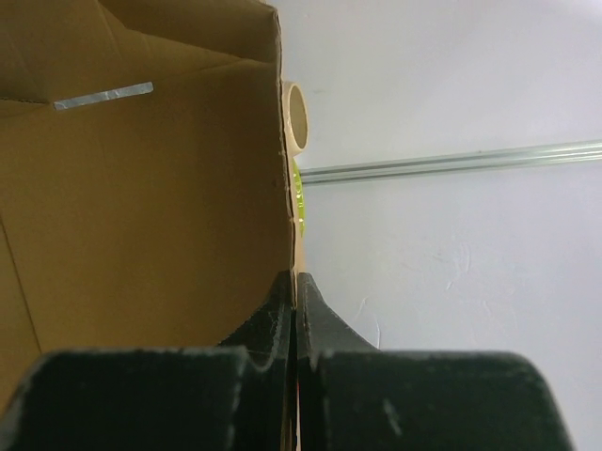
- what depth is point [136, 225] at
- Around 19.4cm.
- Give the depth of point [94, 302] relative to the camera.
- Around 19.9cm.
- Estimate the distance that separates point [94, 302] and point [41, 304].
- Around 3.5cm.
